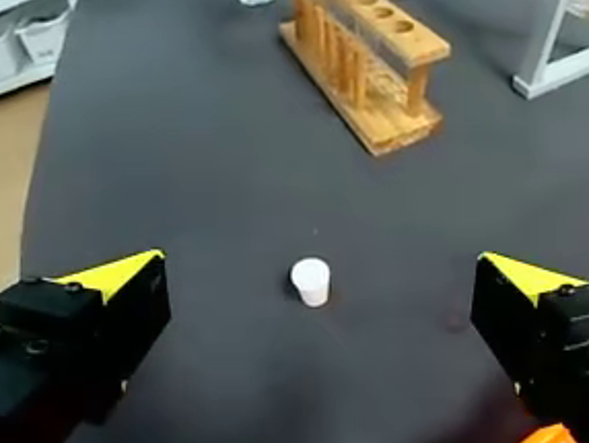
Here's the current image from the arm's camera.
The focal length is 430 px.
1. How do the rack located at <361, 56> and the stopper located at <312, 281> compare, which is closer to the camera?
the stopper
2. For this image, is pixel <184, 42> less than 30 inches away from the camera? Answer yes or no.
yes
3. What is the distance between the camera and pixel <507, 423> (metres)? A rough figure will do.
0.20 metres
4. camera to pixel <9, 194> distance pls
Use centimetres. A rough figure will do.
147 centimetres
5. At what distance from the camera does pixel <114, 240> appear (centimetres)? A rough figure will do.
32 centimetres
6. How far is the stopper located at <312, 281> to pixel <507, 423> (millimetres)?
139 millimetres
